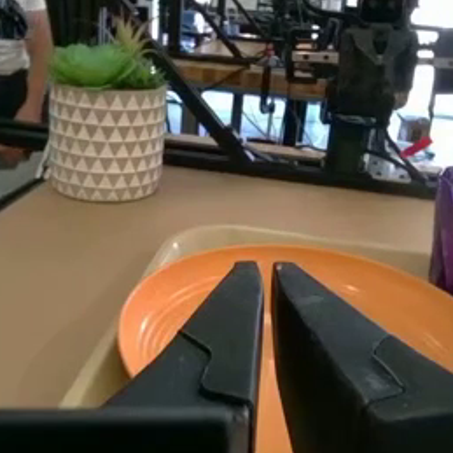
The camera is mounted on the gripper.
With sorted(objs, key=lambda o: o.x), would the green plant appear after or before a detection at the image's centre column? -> Before.
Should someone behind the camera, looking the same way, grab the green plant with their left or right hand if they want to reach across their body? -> Right.
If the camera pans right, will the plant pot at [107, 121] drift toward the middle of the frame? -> No.
